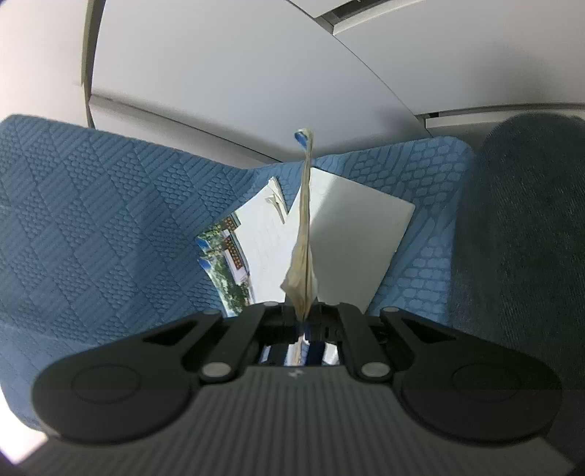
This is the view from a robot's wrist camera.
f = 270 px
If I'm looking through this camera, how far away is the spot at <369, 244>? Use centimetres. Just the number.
27.1
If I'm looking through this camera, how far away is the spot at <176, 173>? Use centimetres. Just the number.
40.9
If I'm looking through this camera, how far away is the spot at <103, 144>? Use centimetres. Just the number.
33.2
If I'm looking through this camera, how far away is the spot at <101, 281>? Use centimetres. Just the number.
35.5
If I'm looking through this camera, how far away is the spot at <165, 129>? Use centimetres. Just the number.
46.7
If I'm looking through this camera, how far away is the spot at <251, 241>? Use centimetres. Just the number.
43.1
